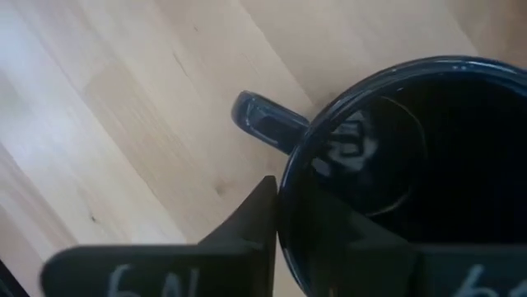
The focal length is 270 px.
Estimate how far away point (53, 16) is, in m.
0.20
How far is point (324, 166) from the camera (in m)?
0.16
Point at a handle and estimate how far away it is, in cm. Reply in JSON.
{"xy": [265, 121], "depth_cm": 12.0}
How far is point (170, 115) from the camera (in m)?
0.20
